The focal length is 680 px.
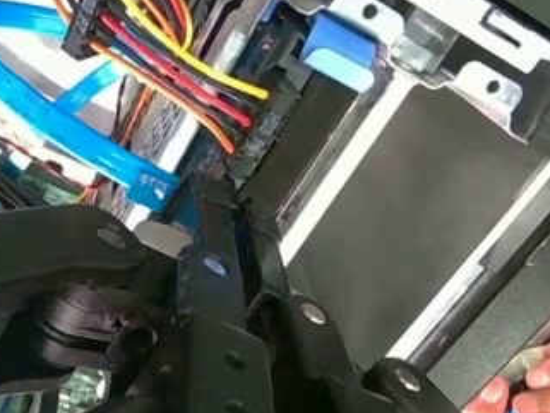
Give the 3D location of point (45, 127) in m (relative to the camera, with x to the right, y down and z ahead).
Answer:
(-0.052, -0.018, 0.150)

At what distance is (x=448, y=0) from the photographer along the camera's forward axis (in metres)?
0.148

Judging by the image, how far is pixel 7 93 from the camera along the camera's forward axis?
0.151 metres

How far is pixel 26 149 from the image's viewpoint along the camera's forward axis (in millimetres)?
251

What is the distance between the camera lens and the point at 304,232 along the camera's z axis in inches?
7.19

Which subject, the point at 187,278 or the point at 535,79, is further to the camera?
the point at 535,79

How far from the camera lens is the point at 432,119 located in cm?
26.2

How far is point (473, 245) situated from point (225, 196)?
7.1 centimetres

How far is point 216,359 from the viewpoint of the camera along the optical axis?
8.6 centimetres

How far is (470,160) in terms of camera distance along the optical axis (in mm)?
222

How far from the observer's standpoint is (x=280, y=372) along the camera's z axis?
4.47 inches

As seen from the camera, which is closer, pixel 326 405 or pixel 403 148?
pixel 326 405

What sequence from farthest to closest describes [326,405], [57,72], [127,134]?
[57,72], [127,134], [326,405]

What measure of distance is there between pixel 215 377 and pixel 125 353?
3.0cm

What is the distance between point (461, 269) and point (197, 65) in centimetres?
8.5

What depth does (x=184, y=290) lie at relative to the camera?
10.4 cm

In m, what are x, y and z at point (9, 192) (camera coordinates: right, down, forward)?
(-0.103, -0.006, 0.254)

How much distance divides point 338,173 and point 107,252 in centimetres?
8.6

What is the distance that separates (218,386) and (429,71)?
112 mm

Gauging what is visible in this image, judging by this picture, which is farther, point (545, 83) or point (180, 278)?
point (545, 83)

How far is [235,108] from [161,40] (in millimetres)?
23

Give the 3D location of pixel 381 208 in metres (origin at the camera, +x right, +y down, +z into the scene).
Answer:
(0.039, 0.001, 0.268)

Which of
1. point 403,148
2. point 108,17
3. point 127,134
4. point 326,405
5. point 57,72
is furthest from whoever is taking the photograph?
point 57,72
